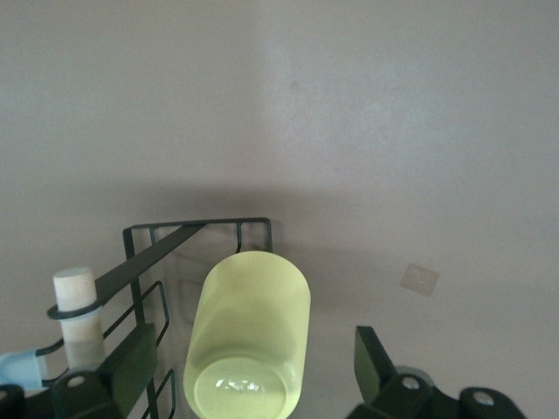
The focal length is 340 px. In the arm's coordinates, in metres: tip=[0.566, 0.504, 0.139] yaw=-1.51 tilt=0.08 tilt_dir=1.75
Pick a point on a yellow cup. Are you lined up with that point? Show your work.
Yellow cup: pixel (249, 340)
Spot straight below the gripper: (260, 329)
Offset right in the picture ≈ -0.004 m
Offset up in the picture ≈ -0.004 m
Picture right, in the arm's axes = (cos(yaw), sin(yaw)) = (cos(-1.51), sin(-1.51)) = (0.061, -0.998)
Picture up, in the arm's axes = (-sin(yaw), cos(yaw)) = (0.998, 0.061)
Move = offset right · picture right + offset up · picture up = -0.004 · (0.061, -0.998) + (-0.004) · (0.998, 0.061) = (-0.004, 0.004) m
New position = tip + move = (0.566, 0.504) + (-0.004, 0.004) = (0.562, 0.508) m
Length of the move = √((-0.004)² + 0.004²) = 0.006 m
Lined up (within 0.02 m)? 0.006 < 0.02, so yes
